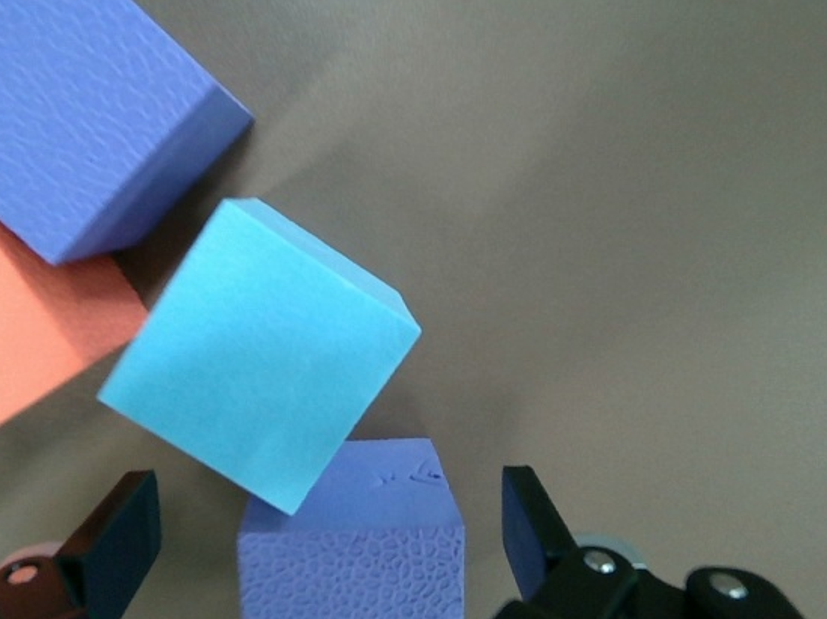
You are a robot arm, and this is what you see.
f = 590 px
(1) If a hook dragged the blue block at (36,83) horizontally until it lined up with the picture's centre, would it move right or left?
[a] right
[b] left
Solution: [a]
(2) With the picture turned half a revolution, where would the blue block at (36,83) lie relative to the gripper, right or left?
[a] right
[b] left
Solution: [a]
